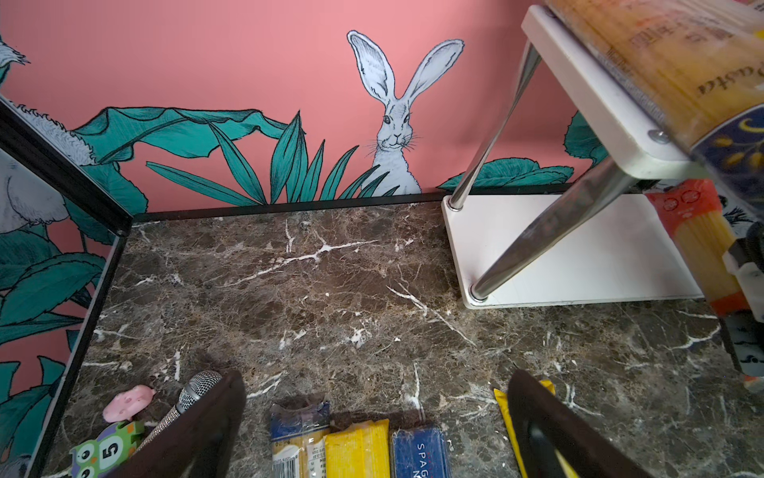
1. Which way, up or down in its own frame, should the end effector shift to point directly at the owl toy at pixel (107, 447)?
It's down in the gripper's frame.
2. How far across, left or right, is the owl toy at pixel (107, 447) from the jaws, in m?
My estimate is 0.324 meters left.
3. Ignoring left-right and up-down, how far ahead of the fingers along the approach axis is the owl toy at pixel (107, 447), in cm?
12.4 centimeters from the fingertips.
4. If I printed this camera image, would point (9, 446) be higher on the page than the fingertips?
No.
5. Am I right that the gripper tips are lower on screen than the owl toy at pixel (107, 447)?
No.
